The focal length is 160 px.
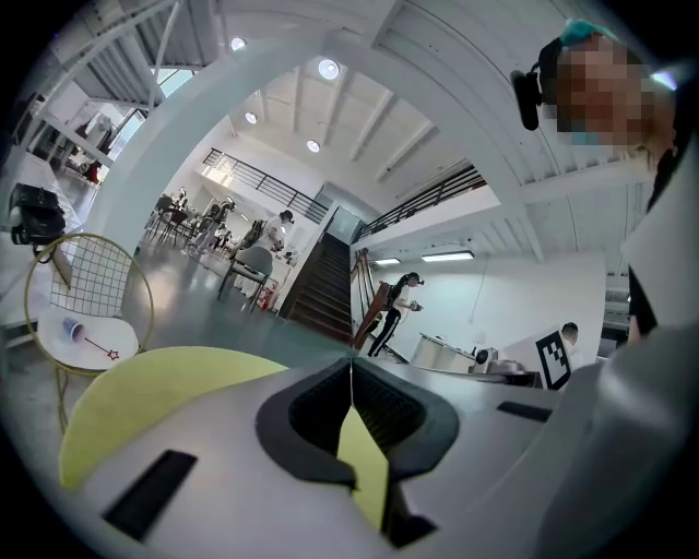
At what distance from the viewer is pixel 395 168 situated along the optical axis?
18.772ft

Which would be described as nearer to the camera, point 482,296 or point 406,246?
point 482,296

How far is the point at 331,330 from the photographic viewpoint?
2739 mm

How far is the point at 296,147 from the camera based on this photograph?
561.3 centimetres

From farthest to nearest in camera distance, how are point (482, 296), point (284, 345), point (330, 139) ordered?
point (330, 139) → point (482, 296) → point (284, 345)

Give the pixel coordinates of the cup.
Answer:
[72, 329]

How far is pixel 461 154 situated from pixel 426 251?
3678 mm

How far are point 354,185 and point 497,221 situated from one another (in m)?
6.00

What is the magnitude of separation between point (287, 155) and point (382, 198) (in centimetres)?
442.2

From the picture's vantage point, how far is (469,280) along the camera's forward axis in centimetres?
266.5

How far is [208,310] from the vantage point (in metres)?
1.30

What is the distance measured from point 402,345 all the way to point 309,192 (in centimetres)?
640.6

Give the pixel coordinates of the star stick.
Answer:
(99, 348)

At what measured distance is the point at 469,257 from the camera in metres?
2.34

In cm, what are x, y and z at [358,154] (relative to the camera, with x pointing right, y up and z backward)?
(40.7, 511.1, -585.0)

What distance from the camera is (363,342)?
276.4 centimetres

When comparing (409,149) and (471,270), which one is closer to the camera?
(471,270)

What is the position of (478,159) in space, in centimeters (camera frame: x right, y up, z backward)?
(118.7, 108.6, -107.8)

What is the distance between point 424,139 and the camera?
4.02m
